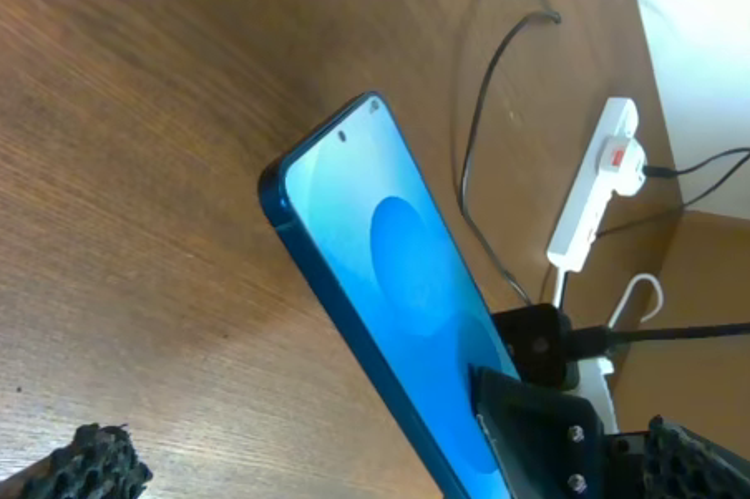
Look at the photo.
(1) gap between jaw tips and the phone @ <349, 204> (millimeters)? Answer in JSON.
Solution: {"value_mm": 72}
